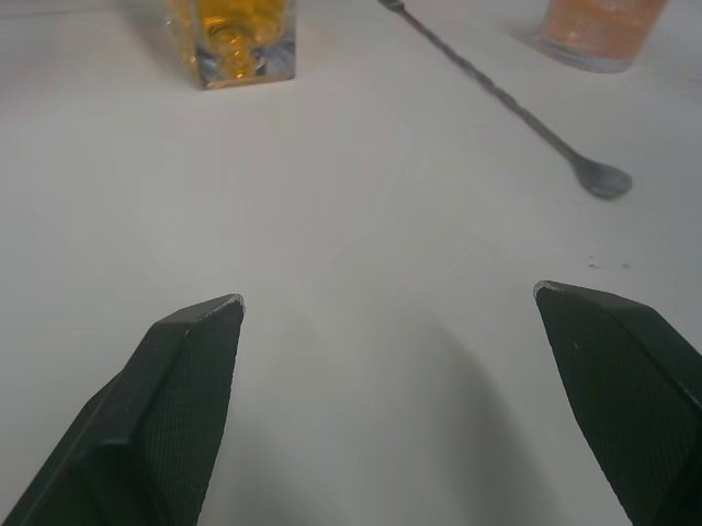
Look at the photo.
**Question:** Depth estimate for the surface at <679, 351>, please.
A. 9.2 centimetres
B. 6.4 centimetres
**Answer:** B. 6.4 centimetres

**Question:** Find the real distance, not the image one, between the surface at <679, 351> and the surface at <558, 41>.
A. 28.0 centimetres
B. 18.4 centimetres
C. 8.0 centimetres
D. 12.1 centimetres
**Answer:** A. 28.0 centimetres

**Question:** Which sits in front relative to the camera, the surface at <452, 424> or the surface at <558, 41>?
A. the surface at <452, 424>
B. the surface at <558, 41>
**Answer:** A. the surface at <452, 424>

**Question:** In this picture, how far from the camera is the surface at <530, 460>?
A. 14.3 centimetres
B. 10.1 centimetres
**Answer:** B. 10.1 centimetres

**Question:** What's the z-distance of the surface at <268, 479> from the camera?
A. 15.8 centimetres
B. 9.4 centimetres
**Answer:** B. 9.4 centimetres

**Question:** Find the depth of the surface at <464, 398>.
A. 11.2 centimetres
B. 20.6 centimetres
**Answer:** A. 11.2 centimetres

